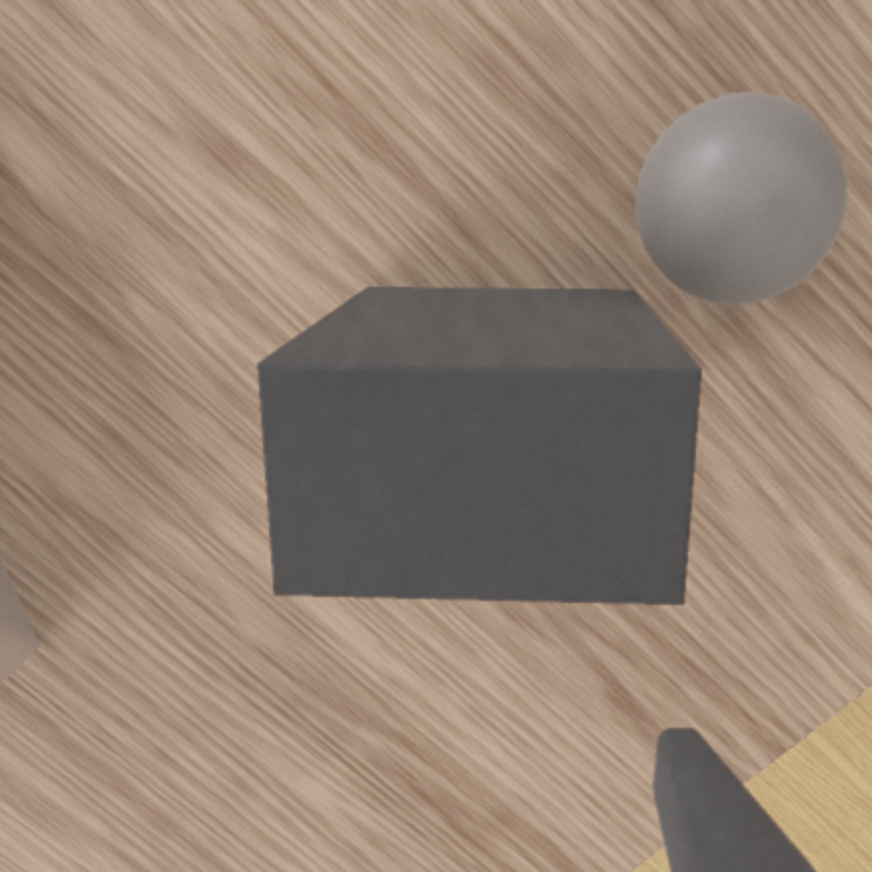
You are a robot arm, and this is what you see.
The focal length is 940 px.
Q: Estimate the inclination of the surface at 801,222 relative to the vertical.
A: 65 degrees
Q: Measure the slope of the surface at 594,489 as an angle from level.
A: 0 degrees
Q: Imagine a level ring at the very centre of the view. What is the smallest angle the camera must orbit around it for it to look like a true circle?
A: 17 degrees
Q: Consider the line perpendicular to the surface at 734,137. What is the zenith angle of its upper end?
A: 39 degrees
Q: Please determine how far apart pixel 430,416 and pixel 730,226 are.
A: 100 mm
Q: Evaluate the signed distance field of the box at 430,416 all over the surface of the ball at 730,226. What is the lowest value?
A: 8 mm
